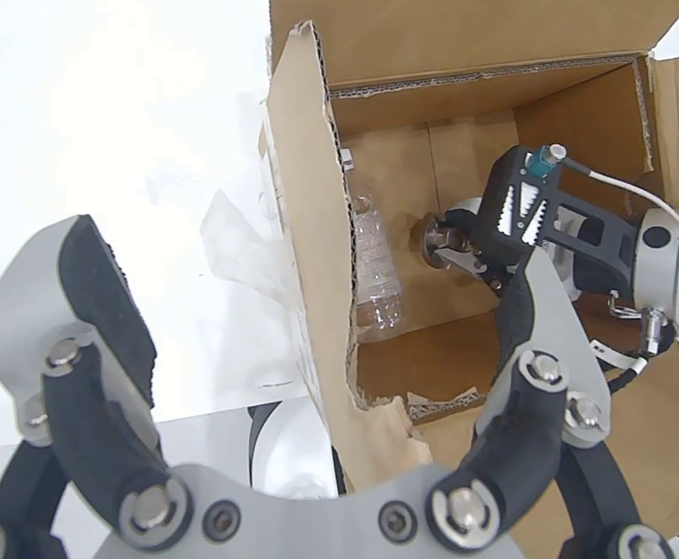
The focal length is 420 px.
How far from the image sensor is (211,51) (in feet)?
1.238

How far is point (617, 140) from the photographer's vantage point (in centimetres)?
35.4

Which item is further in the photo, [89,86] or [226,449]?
[226,449]

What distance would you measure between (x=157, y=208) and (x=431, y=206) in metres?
0.285

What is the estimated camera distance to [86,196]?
36.8cm

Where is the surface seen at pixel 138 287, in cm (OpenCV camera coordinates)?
(-19.5, 0.8, 39.3)

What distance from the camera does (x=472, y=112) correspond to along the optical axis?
1.400 ft

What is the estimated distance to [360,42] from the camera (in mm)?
229

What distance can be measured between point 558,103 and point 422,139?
0.136 meters

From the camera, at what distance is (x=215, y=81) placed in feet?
1.257

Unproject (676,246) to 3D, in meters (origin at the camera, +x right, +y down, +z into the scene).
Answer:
(0.224, -0.021, 0.278)

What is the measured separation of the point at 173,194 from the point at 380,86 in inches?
9.07

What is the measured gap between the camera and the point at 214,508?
6.5 cm

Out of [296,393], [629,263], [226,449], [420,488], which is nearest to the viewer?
[420,488]

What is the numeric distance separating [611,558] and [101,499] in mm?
83

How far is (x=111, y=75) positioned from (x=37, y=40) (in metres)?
0.073

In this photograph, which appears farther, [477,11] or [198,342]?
[198,342]

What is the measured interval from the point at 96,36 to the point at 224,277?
0.263 metres

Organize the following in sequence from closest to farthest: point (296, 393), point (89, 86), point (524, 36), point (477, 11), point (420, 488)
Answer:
point (420, 488), point (477, 11), point (524, 36), point (89, 86), point (296, 393)

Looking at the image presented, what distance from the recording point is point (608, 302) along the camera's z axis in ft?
1.238

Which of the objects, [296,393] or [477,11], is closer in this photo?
[477,11]

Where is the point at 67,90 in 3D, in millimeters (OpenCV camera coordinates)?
(-256, -176, 349)

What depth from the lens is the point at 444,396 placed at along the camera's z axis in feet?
1.054
